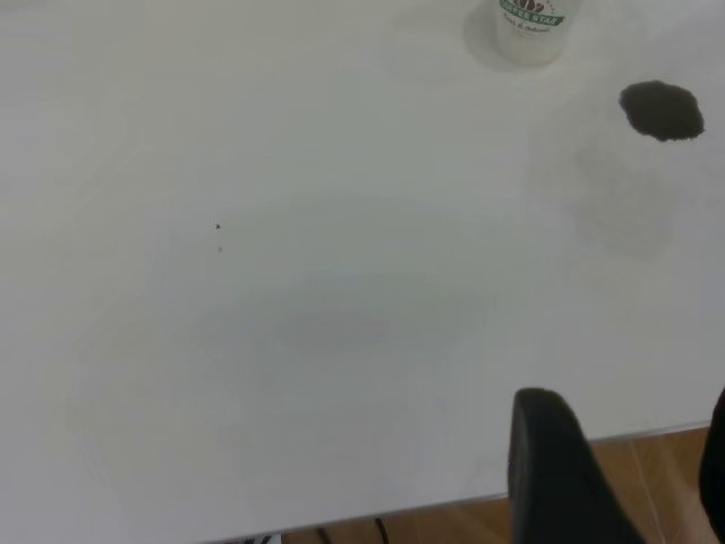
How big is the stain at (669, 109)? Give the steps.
Physical size ≈ 6.1 cm
Edge pixels: (626, 113), (698, 108)
Size in the image = √((698 − 626)² + (113 − 108)²) = 72 px
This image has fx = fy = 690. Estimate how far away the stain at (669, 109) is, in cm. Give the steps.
Depth = focal length × physical size / size in the image = 690 × 6.1 / 72 = 58.5 cm
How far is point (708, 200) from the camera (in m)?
0.550
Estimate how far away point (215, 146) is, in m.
0.588
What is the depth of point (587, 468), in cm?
9.6
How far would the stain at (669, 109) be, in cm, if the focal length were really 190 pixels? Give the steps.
Depth = focal length × physical size / size in the image = 190 × 6.1 / 72 = 16.1 cm
